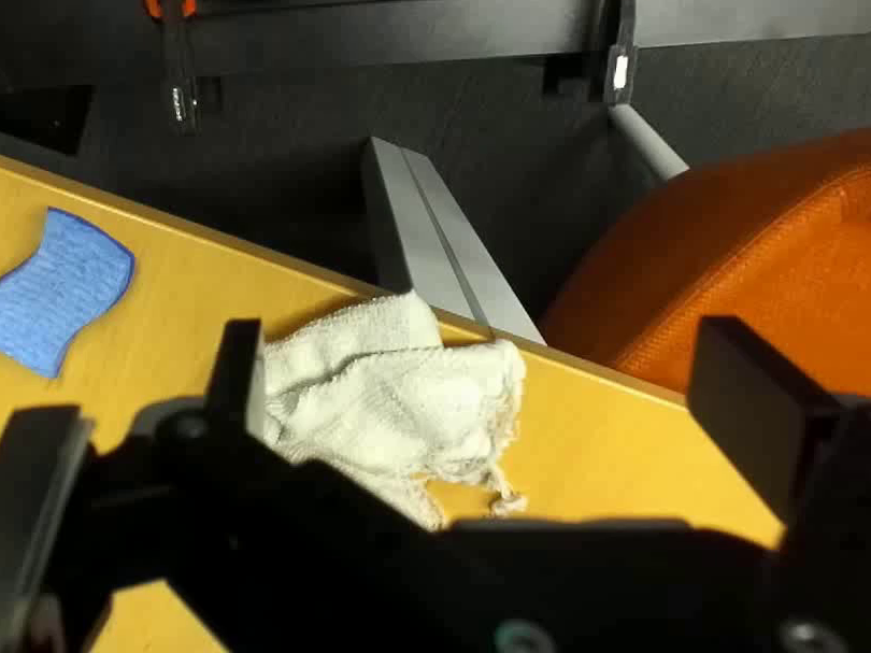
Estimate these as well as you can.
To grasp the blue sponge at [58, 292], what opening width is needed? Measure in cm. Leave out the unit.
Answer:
6.1
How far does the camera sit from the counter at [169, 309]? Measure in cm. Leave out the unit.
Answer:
55.4
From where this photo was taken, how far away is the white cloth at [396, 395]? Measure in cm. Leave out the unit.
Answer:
54.0
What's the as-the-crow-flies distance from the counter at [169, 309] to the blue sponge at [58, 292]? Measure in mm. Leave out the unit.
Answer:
75
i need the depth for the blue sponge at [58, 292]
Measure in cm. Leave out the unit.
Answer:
53.6
